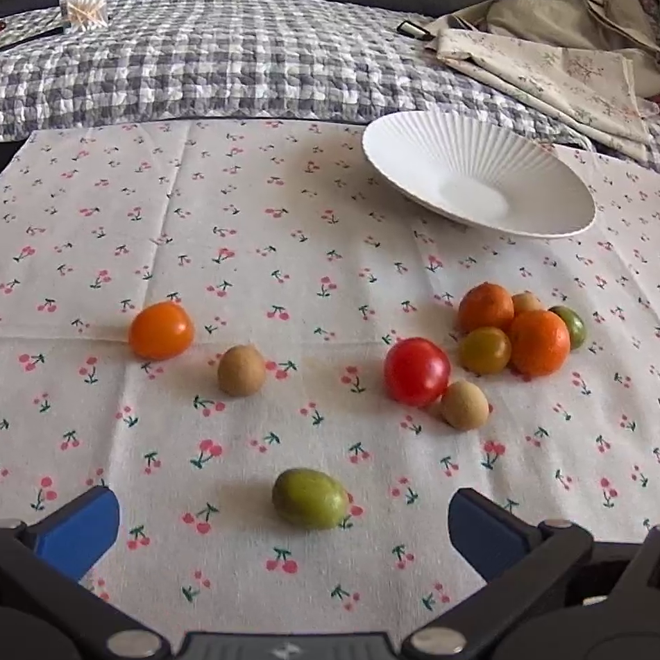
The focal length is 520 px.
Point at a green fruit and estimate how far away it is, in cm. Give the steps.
Position in the image: (310, 499)
Endpoints: (272, 499), (348, 499)
Apparent size = 348 − 272 = 76 px
Actual size ≈ 3.5 cm
Depth = focal length × actual size ÷ apparent size = 520 × 3.5 ÷ 76 = 23.9 cm
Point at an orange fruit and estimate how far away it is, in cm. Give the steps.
Position in the image: (161, 329)
Endpoints: (128, 344), (191, 319)
Apparent size = √((191 − 128)² + (344 − 319)²) = 68 px
Actual size ≈ 3.9 cm
Depth = focal length × actual size ÷ apparent size = 520 × 3.9 ÷ 68 = 29.8 cm
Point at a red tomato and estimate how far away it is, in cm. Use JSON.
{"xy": [416, 370], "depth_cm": 26.6}
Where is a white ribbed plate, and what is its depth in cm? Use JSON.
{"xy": [477, 175], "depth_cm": 44.3}
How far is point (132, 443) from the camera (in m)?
0.26
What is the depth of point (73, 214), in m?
0.38
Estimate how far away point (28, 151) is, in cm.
45.6
